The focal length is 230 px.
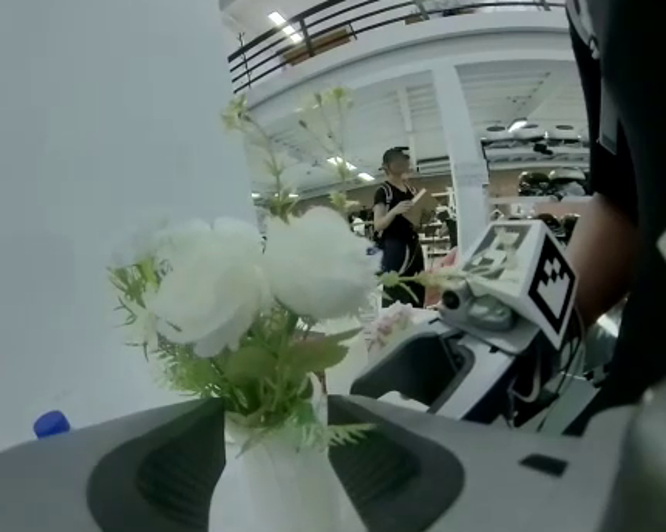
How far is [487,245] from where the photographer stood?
0.198 meters

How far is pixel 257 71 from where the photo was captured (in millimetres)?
2524

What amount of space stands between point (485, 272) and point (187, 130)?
0.619 m

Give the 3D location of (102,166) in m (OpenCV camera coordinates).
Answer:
(-0.378, -0.185, 0.258)

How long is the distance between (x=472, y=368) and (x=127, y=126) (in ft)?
1.987

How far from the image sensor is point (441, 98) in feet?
6.032

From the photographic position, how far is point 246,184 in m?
0.642

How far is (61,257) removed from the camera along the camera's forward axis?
19.4 cm

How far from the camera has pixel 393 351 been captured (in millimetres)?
222

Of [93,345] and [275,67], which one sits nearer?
[93,345]

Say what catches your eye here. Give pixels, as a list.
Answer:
- vase (277, 495)

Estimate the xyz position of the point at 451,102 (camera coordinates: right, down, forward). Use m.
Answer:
(1.109, -1.421, 1.818)

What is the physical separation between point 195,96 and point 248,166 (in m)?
0.254

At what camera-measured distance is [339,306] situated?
92mm

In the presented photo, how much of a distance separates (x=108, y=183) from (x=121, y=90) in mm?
210

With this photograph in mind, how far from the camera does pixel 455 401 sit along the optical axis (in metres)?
0.134

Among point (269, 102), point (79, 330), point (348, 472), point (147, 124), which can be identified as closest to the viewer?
point (348, 472)

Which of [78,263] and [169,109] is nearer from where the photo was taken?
[78,263]
